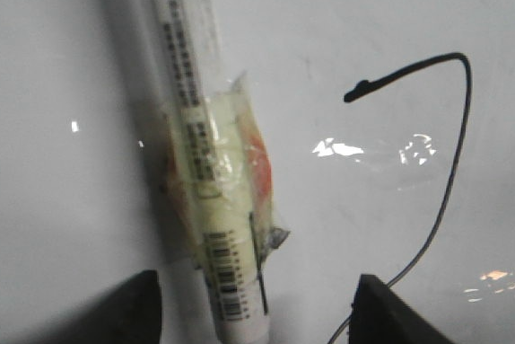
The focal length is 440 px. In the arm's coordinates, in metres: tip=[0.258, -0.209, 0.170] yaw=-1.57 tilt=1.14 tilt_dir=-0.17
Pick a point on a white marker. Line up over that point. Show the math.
White marker: pixel (210, 188)
Where the gripper would land: (258, 303)
Gap right in the picture ~ -0.023 m
Gap up in the picture ~ 0.011 m
Picture right, in the arm's axes = (cos(yaw), sin(yaw)) = (cos(-1.57), sin(-1.57)) = (0.001, -1.000)
Picture up, in the arm's axes = (-sin(yaw), cos(yaw)) = (1.000, 0.001)
Move = gap right * picture right + gap up * picture up = -0.023 * (0.001, -1.000) + 0.011 * (1.000, 0.001) = (0.011, 0.023) m
Target = tip + move = (0.258, -0.209) + (0.011, 0.023) = (0.269, -0.186) m
Length of the move = sqrt(0.011**2 + 0.023**2) = 0.025 m
Lined up before the move (within 0.02 m)? 0.025 >= 0.02, so no
